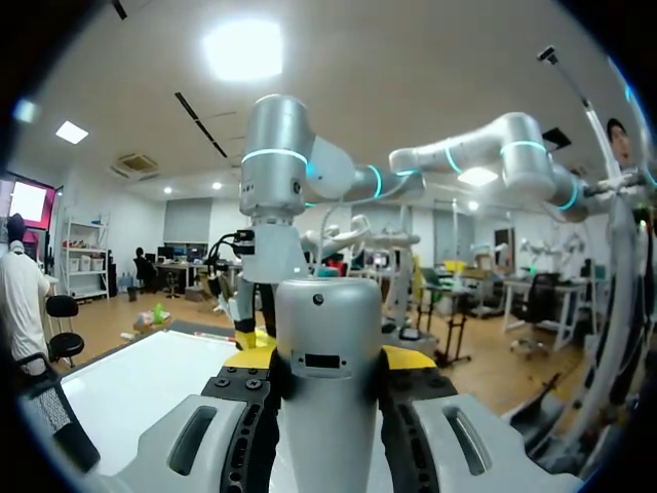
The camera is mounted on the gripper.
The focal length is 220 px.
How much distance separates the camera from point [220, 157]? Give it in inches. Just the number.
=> 119.6
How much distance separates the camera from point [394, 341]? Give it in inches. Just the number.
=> 66.6
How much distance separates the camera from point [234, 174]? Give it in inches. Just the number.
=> 147.4
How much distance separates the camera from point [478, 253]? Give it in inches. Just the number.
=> 138.3
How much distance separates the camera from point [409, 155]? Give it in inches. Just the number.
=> 22.7
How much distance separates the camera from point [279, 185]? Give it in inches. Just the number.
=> 10.4
